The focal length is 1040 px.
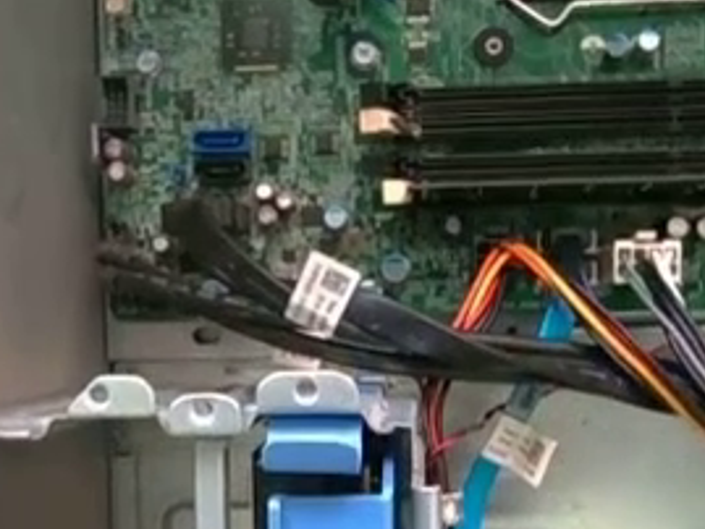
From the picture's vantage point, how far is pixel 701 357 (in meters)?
0.259

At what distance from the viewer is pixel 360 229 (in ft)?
1.035

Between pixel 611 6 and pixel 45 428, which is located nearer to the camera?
pixel 45 428

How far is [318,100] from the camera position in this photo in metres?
0.319

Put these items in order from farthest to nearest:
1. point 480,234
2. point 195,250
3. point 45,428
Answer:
point 480,234 → point 195,250 → point 45,428

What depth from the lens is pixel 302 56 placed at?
1.053 feet

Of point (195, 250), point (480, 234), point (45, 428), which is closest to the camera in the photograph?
point (45, 428)

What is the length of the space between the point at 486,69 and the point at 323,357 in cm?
11.1

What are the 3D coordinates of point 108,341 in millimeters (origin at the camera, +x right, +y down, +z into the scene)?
(-77, 25, 326)

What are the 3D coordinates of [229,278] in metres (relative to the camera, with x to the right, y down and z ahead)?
(-0.031, 0.004, 0.261)

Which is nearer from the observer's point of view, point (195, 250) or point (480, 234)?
point (195, 250)

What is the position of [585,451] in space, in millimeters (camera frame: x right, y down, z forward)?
(74, 60, 325)

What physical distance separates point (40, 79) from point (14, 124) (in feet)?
0.091

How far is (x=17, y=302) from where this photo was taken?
236 mm

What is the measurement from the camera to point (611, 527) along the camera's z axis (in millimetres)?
324

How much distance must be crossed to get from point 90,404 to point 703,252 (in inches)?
7.90

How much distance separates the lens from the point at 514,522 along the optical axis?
0.325 metres

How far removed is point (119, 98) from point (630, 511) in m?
0.204

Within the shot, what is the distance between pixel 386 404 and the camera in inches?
7.38

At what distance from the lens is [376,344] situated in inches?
10.01

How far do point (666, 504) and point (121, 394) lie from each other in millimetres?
210

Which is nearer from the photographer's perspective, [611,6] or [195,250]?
[195,250]

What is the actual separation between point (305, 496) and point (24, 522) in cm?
10.6
